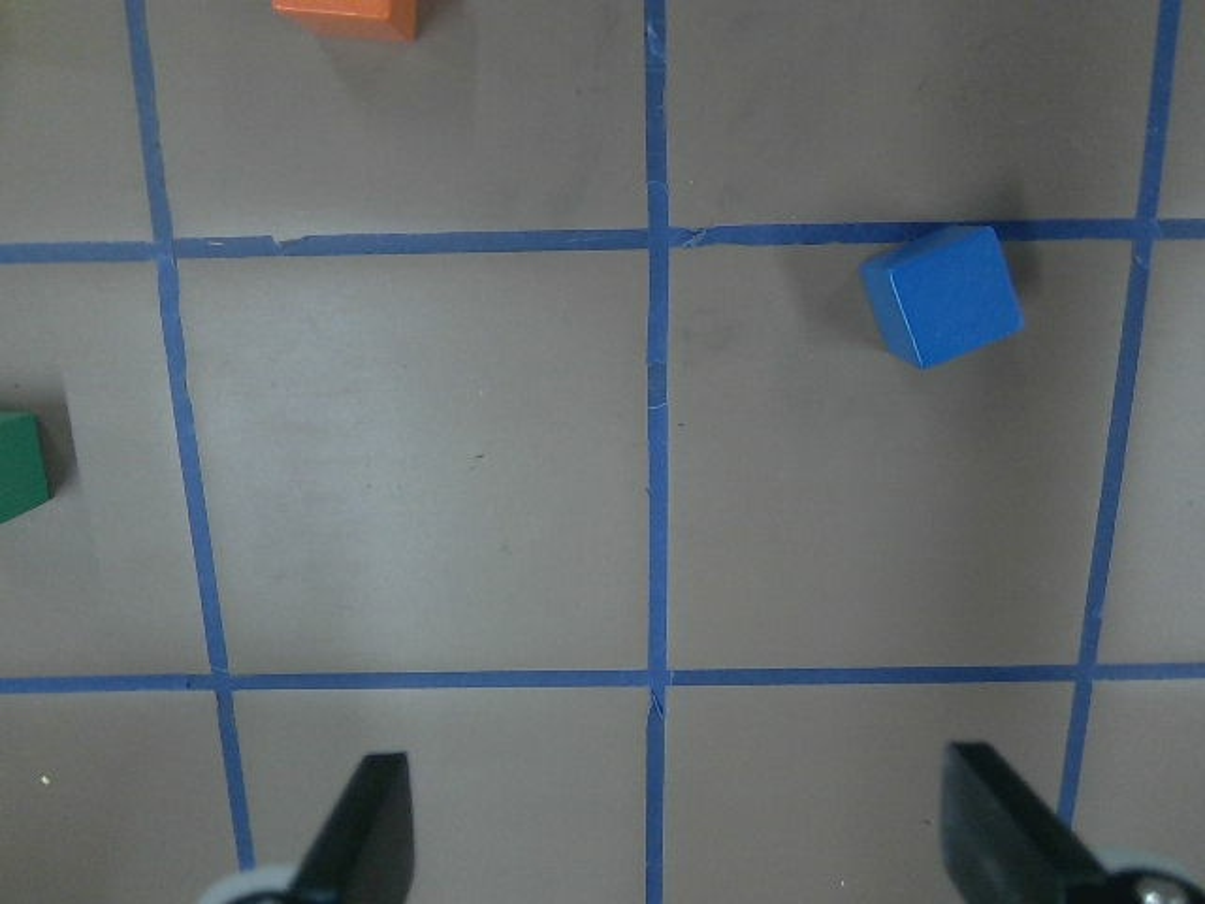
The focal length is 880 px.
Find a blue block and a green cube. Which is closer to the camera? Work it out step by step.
Blue block: pixel (944, 296), depth ≈ 38.5 cm
Green cube: pixel (23, 471), depth ≈ 44.6 cm
Compare the depths: 38.5 < 44.6
Closer to the camera: blue block
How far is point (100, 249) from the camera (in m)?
0.435
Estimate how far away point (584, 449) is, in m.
0.457
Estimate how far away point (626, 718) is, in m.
0.496
